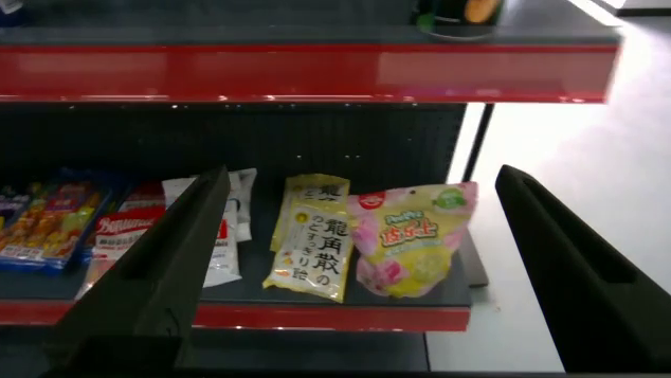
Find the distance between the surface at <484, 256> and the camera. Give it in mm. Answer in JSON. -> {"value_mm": 1152}
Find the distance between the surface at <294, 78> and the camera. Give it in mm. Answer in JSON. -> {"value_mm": 254}
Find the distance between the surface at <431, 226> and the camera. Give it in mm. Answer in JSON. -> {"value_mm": 486}
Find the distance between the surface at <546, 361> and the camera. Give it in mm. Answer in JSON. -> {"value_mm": 949}
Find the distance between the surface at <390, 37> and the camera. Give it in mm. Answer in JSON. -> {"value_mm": 248}
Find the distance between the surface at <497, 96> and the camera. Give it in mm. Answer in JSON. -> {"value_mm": 256}
